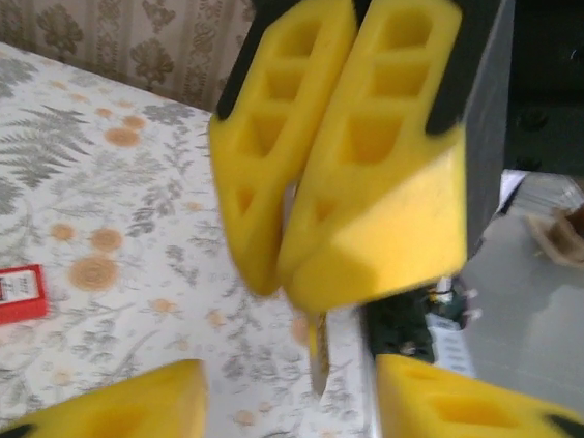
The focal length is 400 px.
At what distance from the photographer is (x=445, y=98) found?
0.066 meters

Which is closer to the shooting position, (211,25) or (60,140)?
(60,140)

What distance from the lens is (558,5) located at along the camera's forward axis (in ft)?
0.316

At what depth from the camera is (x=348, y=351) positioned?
38.0cm

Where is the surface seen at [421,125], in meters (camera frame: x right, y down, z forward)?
(0.021, -0.015, 0.067)

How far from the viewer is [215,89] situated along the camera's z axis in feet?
2.138

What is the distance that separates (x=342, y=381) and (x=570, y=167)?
0.290 m

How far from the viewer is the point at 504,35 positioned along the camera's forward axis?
0.074 metres

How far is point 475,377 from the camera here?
413 mm

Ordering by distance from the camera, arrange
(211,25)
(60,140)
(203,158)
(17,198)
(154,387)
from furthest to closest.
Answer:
(211,25) → (203,158) → (60,140) → (17,198) → (154,387)

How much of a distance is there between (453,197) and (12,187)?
433 mm

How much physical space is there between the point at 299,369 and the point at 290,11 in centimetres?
31.0

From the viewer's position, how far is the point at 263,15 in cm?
10.0

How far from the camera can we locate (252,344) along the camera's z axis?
0.349m

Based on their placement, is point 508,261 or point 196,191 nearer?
point 196,191

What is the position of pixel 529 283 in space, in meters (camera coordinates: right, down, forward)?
(0.339, 0.092, 0.579)

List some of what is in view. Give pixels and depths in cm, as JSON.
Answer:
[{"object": "key", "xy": [317, 355], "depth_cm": 9.0}]

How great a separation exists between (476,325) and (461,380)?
447 mm
